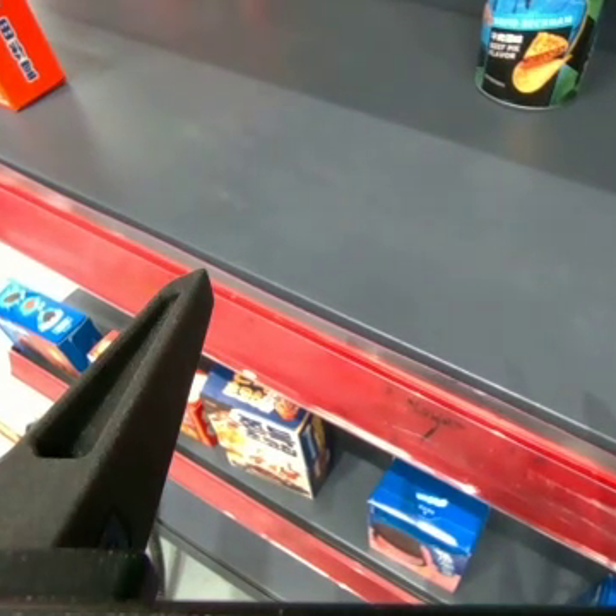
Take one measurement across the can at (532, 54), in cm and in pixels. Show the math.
Actual size ≈ 6.9 cm
Edges: (478, 54), (589, 54)
Size in pixels = 589 − 478 = 111 px
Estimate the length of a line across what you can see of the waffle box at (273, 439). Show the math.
Actual size ≈ 14.1 cm
Edges: (205, 401), (327, 470)
Size in pixels = √((327 − 205)² + (470 − 401)²) = 140 px
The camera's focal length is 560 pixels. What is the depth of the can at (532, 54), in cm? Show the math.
Distance from the camera = focal length × actual size / size in pixels = 560 × 6.9 / 111 = 34.8 cm
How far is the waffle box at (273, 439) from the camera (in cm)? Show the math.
Distance from the camera = focal length × actual size / size in pixels = 560 × 14.1 / 140 = 56.4 cm
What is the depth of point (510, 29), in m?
0.327
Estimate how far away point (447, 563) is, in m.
0.472
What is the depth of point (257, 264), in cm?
27.9
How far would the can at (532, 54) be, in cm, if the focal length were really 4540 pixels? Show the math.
Distance from the camera = focal length × actual size / size in pixels = 4540 × 6.9 / 111 = 282.2 cm
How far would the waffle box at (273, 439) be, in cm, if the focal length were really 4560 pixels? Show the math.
Distance from the camera = focal length × actual size / size in pixels = 4560 × 14.1 / 140 = 459.3 cm
